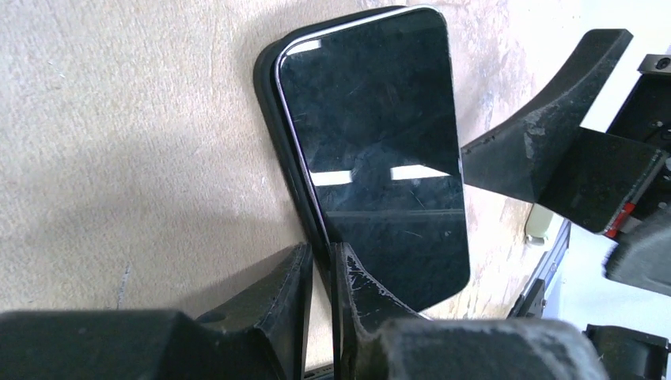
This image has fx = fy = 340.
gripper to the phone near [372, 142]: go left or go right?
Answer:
right
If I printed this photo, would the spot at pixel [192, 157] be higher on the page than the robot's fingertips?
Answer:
yes
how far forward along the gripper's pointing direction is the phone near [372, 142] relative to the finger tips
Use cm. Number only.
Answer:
2.7
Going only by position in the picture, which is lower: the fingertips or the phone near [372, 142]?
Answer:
the fingertips
